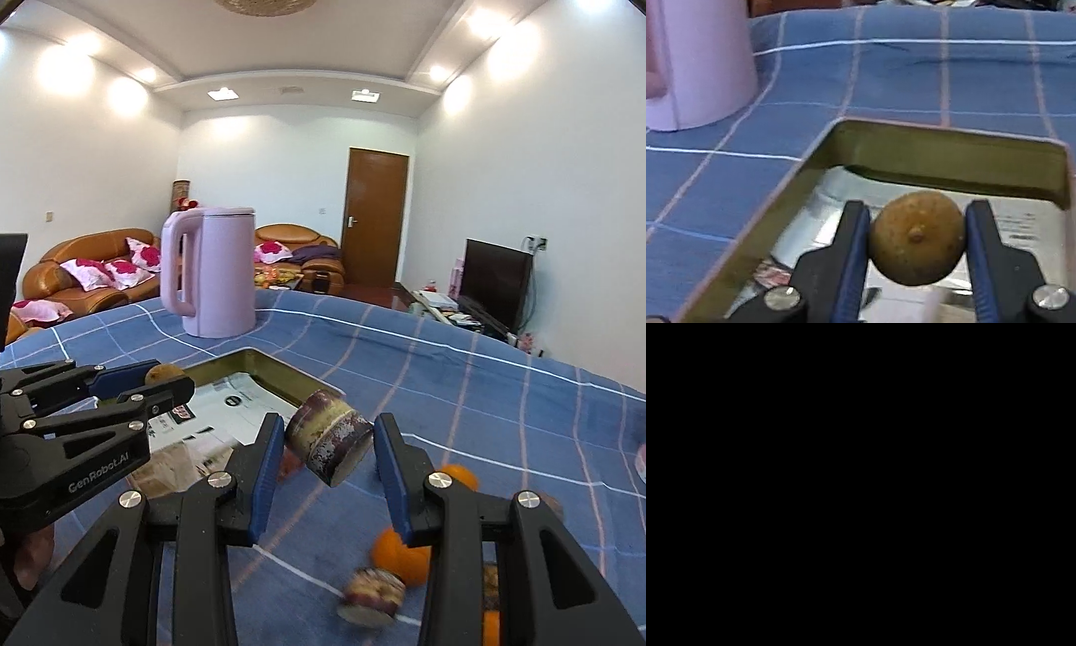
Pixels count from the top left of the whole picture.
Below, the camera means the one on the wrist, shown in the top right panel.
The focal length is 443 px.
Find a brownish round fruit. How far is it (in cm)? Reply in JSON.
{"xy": [916, 239], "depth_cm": 10.5}
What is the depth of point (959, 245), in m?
0.108
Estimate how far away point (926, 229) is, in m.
0.107
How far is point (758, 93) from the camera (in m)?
0.422
